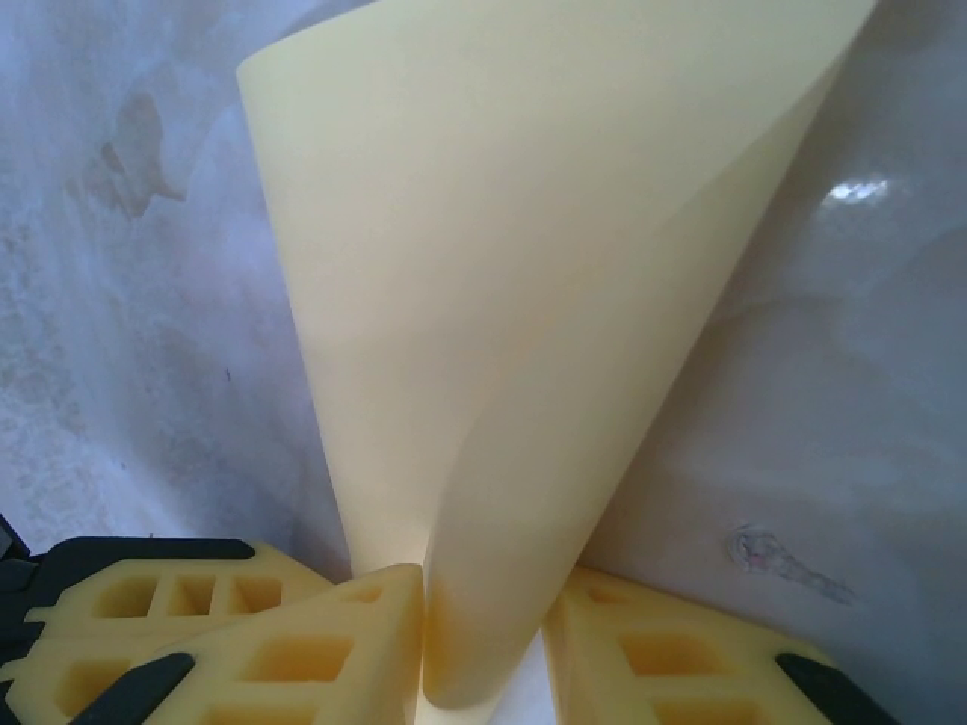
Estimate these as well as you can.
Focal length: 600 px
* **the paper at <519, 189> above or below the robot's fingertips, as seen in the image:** above
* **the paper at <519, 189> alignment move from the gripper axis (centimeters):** right: 0.4 / up: 6.0
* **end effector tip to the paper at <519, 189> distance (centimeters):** 6.1
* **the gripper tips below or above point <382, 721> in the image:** above
